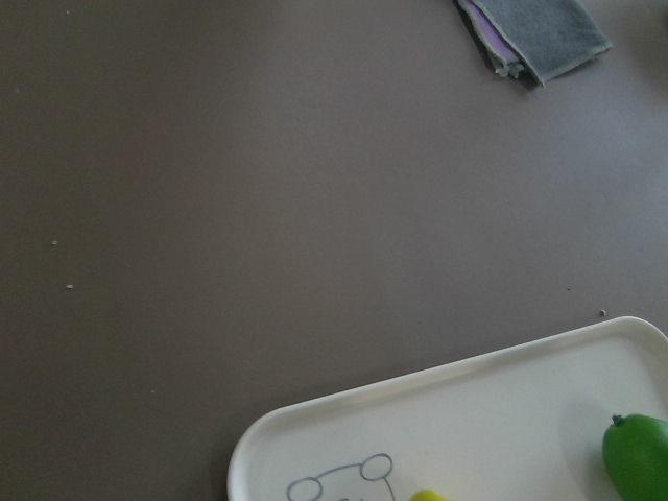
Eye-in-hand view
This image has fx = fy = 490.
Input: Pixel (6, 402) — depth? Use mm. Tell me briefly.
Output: Around 231mm.
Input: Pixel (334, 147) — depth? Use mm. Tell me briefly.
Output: Around 336mm.
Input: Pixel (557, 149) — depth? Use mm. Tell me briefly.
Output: Around 392mm.
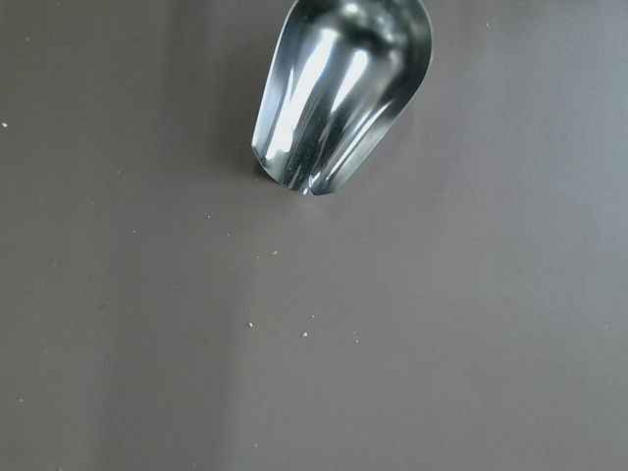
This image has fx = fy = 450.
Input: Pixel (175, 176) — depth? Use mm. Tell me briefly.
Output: Around 325mm.
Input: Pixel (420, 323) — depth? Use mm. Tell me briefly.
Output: Around 331mm.
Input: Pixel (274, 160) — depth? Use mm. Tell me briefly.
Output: Around 311mm.
